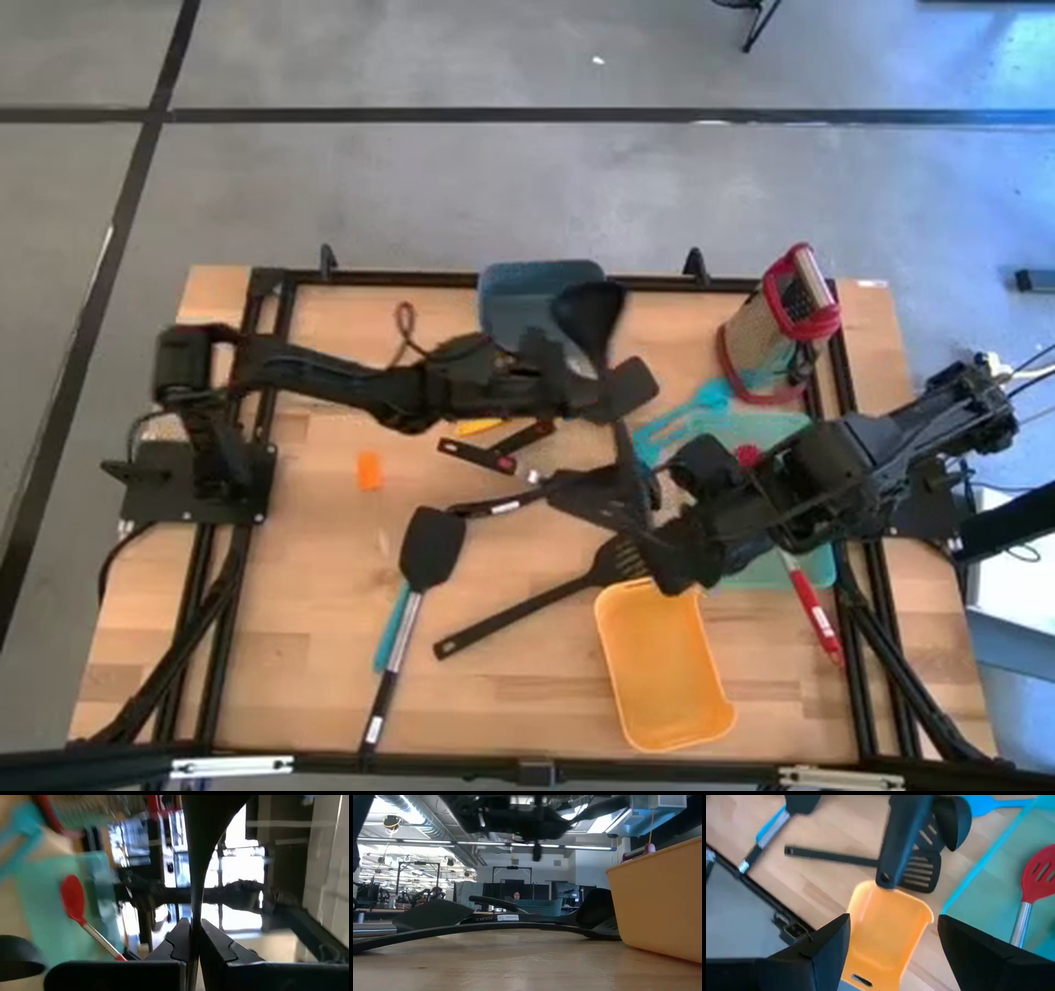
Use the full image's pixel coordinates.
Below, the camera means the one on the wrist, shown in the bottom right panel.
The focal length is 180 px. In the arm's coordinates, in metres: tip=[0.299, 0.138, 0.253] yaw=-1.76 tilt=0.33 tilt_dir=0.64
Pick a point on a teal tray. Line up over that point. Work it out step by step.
Teal tray: pixel (979, 888)
Where the gripper would land: (916, 884)
Gap right in the picture ≈ 0.118 m
Gap up in the picture ≈ -0.005 m
Picture right, in the arm's axes = (cos(yaw), sin(yaw)) = (cos(-1.76), sin(-1.76)) = (-0.188, -0.982)
Picture up, in the arm's axes = (-sin(yaw), cos(yaw)) = (0.982, -0.188)
Move = gap right * picture right + gap up * picture up = 0.118 * (-0.188, -0.982) + (-0.005) * (0.982, -0.188) = (-0.027, -0.115) m
Target = tip + move = (0.299, 0.138) + (-0.027, -0.115) = (0.272, 0.023) m
Length of the move = sqrt((-0.027)^2 + (-0.115)^2) = 0.118 m
Lined up to begin with (within 0.02 m)? 0.118 >= 0.02, so no
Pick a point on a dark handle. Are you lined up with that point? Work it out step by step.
Dark handle: pixel (899, 841)
Where the gripper would land: (916, 884)
Gap right in the picture ≈ -0.007 m
Gap up in the picture ≈ 0.057 m
Picture right, in the arm's axes = (cos(yaw), sin(yaw)) = (cos(-1.76), sin(-1.76)) = (-0.188, -0.982)
Picture up, in the arm's axes = (-sin(yaw), cos(yaw)) = (0.982, -0.188)
Move = gap right * picture right + gap up * picture up = -0.007 * (-0.188, -0.982) + 0.057 * (0.982, -0.188) = (0.057, -0.004) m
Target = tip + move = (0.299, 0.138) + (0.057, -0.004) = (0.356, 0.134) m
Length of the move = sqrt(0.057^2 + (-0.004)^2) = 0.057 m
Lined up (within 0.02 m)? 0.057 >= 0.02, so no
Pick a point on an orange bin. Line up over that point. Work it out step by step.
Orange bin: pixel (886, 932)
Where the gripper would land: (916, 884)
Gap right in the picture ≈ -0.064 m
Gap up in the picture ≈ -0.108 m
Picture right, in the arm's axes = (cos(yaw), sin(yaw)) = (cos(-1.76), sin(-1.76)) = (-0.188, -0.982)
Picture up, in the arm's axes = (-sin(yaw), cos(yaw)) = (0.982, -0.188)
Move = gap right * picture right + gap up * picture up = -0.064 * (-0.188, -0.982) + (-0.108) * (0.982, -0.188) = (-0.094, 0.083) m
Target = tip + move = (0.299, 0.138) + (-0.094, 0.083) = (0.205, 0.221) m
Length of the move = sqrt((-0.094)^2 + 0.083^2) = 0.125 m
Lined up to begin with (within 0.02 m)? 0.125 >= 0.02, so no
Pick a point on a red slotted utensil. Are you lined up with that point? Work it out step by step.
Red slotted utensil: pixel (1035, 882)
Where the gripper would land: (916, 884)
Gap right in the picture ≈ 0.207 m
Gap up in the picture ≈ 0.007 m
Picture right, in the arm's axes = (cos(yaw), sin(yaw)) = (cos(-1.76), sin(-1.76)) = (-0.188, -0.982)
Picture up, in the arm's axes = (-sin(yaw), cos(yaw)) = (0.982, -0.188)
Move = gap right * picture right + gap up * picture up = 0.207 * (-0.188, -0.982) + 0.007 * (0.982, -0.188) = (-0.032, -0.205) m
Target = tip + move = (0.299, 0.138) + (-0.032, -0.205) = (0.267, -0.067) m
Length of the move = sqrt((-0.032)^2 + (-0.205)^2) = 0.207 m
Lined up (within 0.02 m)? 0.207 >= 0.02, so no
